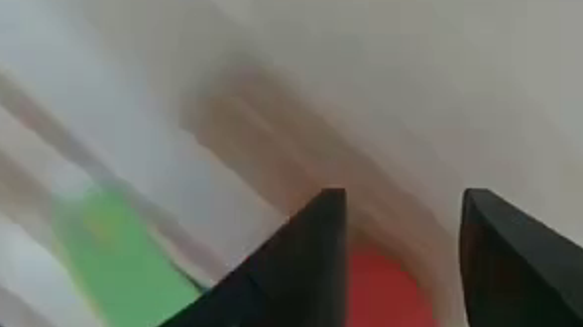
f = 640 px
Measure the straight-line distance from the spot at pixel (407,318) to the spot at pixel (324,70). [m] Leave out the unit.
0.084
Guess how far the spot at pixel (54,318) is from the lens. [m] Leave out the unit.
0.287
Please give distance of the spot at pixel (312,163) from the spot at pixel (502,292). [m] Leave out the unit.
0.139
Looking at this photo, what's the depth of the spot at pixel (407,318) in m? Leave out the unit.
0.211
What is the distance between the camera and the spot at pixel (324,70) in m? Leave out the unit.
0.202
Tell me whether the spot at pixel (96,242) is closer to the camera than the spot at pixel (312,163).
No
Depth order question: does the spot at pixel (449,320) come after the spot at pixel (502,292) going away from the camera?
Yes
